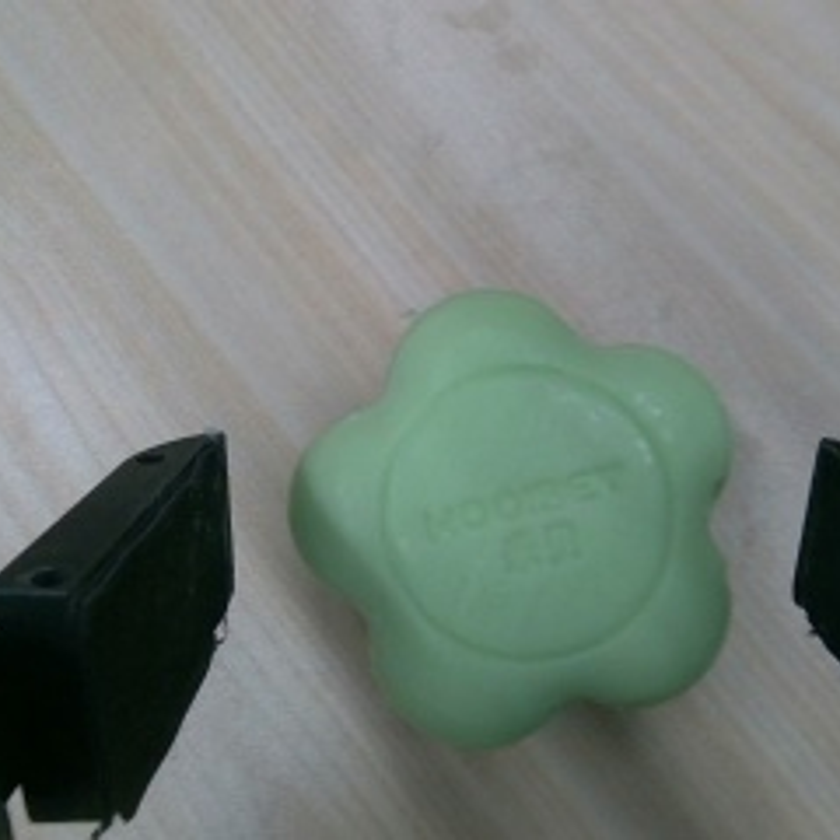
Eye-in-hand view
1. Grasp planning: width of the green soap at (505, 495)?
2.2 inches.
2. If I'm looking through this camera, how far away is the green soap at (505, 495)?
4.0 inches.
